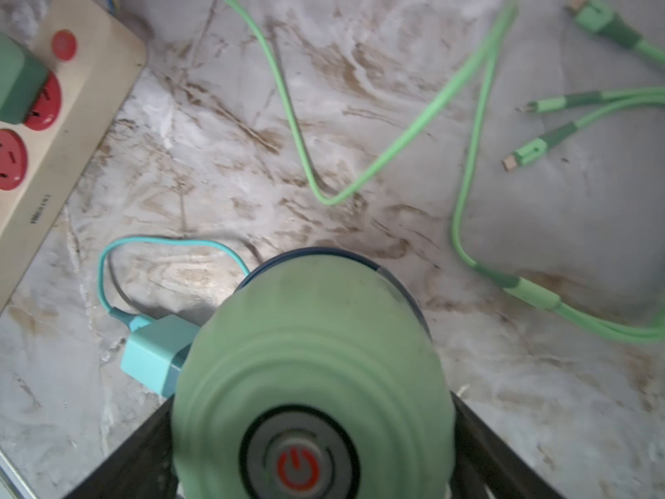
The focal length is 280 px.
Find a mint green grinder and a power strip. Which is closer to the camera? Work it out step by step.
Mint green grinder: pixel (314, 409), depth ~ 6.2 cm
Power strip: pixel (29, 163), depth ~ 17.8 cm
Compare the depths: 6.2 < 17.8
Closer: mint green grinder
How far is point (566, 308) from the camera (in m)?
0.14
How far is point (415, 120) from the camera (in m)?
0.16
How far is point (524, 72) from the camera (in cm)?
15.1
